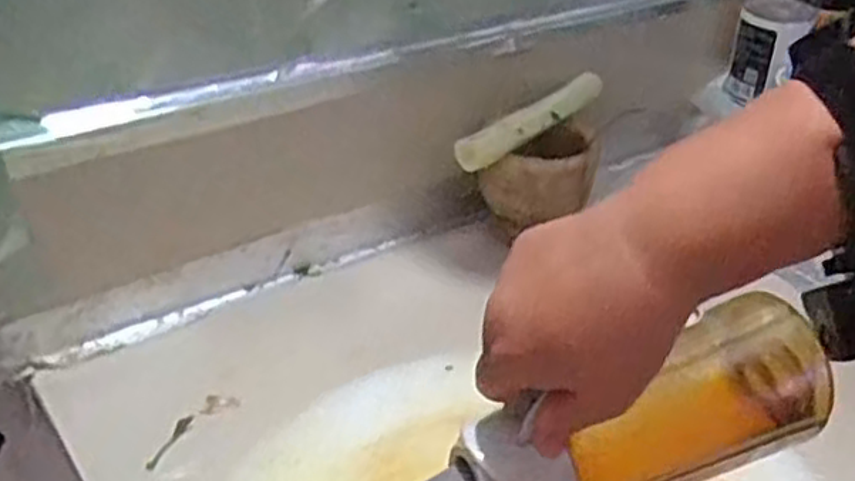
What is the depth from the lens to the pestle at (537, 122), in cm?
77.3
